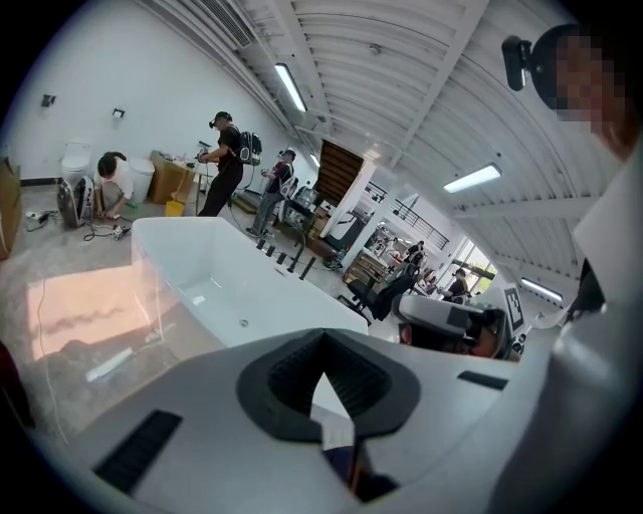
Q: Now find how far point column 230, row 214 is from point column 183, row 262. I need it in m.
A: about 1.98 m
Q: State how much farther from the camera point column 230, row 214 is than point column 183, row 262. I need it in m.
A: about 1.64 m
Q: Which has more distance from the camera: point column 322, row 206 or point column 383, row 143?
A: point column 322, row 206
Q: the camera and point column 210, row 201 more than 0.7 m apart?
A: yep
